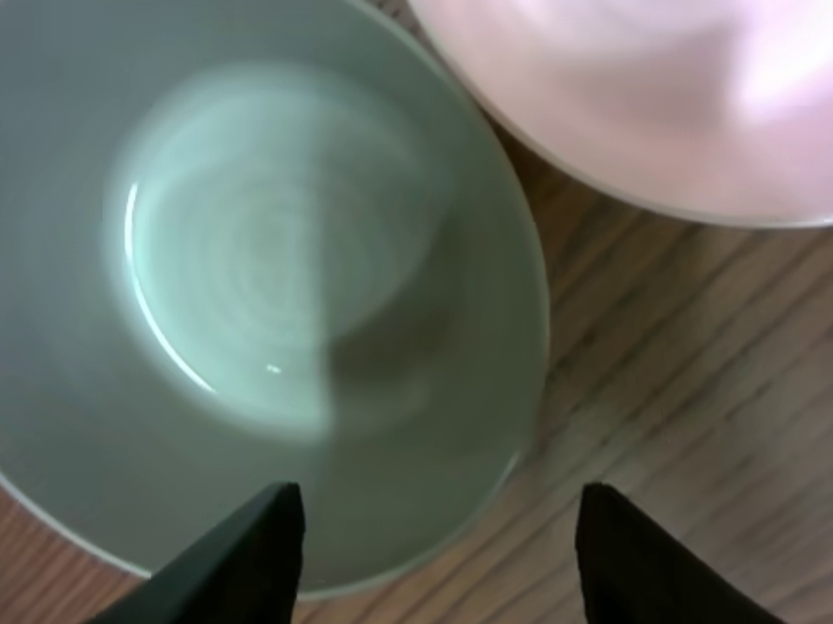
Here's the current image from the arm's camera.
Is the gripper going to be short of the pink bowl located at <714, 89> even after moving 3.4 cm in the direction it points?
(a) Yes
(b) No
(a)
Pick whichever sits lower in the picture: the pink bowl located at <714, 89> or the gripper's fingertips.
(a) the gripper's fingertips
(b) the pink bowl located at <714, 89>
(a)
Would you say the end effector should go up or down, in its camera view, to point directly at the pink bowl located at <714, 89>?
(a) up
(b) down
(a)
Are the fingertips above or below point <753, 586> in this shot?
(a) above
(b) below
(a)
